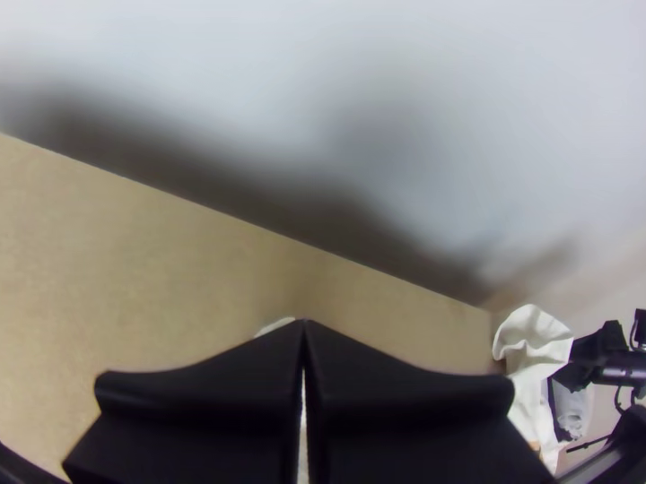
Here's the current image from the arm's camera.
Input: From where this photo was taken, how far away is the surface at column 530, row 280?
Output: 33.2 in from the camera.
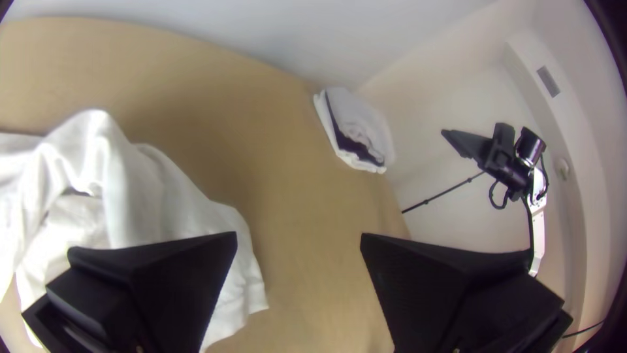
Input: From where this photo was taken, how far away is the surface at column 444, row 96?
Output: 57.7 in from the camera.
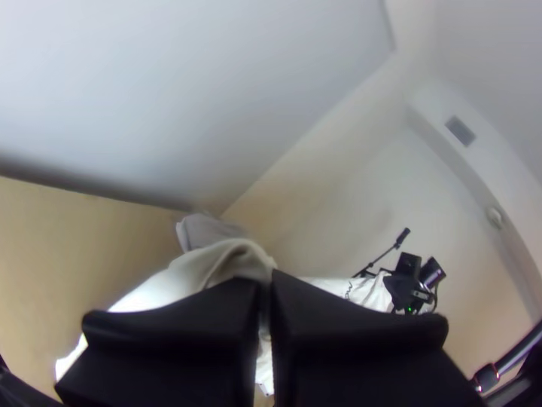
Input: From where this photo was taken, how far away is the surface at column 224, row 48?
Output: 27.7 in from the camera.
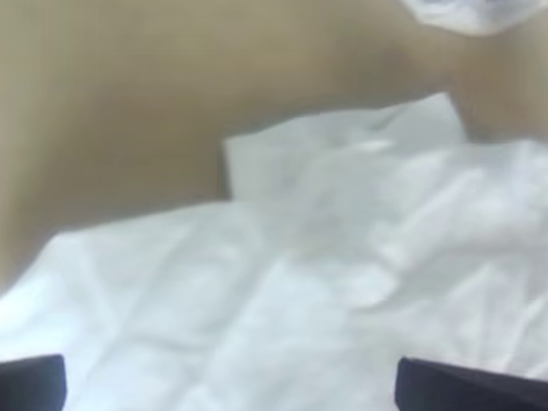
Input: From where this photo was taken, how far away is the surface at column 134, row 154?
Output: 8.7 in from the camera.
